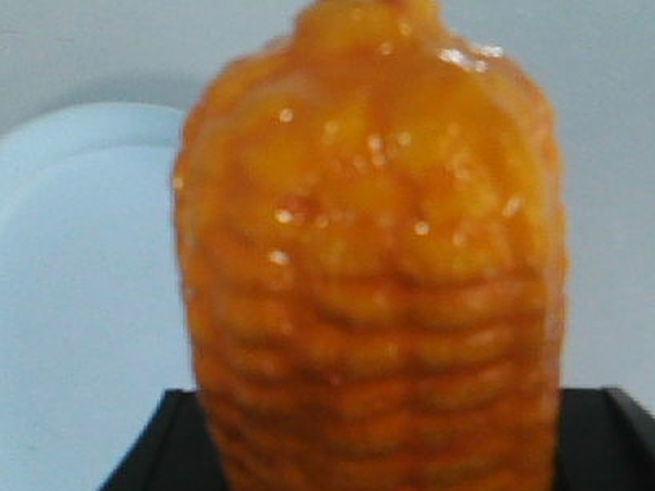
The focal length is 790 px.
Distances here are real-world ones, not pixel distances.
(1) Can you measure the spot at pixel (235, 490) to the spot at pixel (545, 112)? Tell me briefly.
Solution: approx 191 mm
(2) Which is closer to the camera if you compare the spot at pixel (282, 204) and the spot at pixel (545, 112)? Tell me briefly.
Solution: The spot at pixel (282, 204) is in front.
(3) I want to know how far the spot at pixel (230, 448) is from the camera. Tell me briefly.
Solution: Maybe 90 mm.
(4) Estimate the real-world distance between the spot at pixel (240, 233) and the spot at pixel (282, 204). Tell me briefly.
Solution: 5 mm or so.
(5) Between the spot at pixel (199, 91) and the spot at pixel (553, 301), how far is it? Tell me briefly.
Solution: ~142 mm
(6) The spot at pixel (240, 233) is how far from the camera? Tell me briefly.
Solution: It's about 81 mm away.
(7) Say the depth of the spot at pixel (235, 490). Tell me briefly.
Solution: Its depth is about 91 mm.
